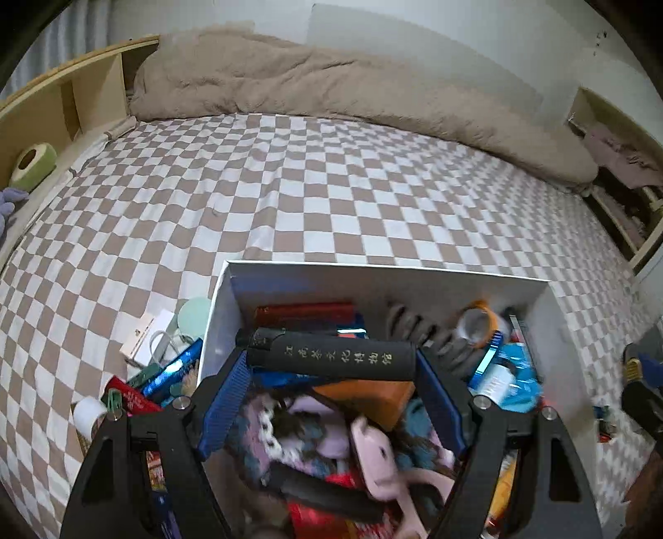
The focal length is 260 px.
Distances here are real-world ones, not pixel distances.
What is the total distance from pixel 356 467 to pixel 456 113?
2.909ft

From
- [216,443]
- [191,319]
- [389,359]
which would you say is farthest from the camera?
[191,319]

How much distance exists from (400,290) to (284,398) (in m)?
0.115

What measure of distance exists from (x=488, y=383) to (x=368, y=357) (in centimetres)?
13.6

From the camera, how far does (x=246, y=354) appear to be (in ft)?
0.354

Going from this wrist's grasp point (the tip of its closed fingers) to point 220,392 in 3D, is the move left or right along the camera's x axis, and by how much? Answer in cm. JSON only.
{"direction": "left", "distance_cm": 3.9}

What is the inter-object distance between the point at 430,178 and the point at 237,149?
0.415 meters

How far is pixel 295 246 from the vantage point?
12.79 inches

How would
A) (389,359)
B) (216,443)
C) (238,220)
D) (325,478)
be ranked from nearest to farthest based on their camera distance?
(216,443) < (389,359) < (325,478) < (238,220)

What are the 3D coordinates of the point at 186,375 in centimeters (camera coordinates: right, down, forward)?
(-12.4, 7.8, 18.6)

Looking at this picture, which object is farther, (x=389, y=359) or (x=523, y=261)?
(x=523, y=261)

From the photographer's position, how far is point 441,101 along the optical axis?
23.27 inches

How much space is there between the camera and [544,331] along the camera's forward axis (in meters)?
0.198

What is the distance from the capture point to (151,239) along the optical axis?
0.953 feet

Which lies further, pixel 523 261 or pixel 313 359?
pixel 523 261

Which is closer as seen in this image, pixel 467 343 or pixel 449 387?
pixel 449 387

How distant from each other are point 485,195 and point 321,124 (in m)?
0.455

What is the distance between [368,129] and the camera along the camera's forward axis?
0.615 m

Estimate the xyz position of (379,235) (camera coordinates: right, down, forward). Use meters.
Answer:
(0.071, -0.069, 0.354)

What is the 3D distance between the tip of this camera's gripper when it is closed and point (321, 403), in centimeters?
5.7

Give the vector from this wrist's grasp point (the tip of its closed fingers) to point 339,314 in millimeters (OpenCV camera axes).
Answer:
(8, -12, 64)

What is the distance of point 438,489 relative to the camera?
108mm

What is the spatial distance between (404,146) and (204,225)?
0.529m

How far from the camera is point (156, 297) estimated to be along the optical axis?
0.248 m

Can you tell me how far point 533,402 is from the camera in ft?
0.521

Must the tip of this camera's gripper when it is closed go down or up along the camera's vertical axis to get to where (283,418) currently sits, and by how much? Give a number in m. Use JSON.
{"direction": "down", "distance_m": 0.049}

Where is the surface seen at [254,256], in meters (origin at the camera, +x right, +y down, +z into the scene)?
(-0.092, -0.034, 0.305)
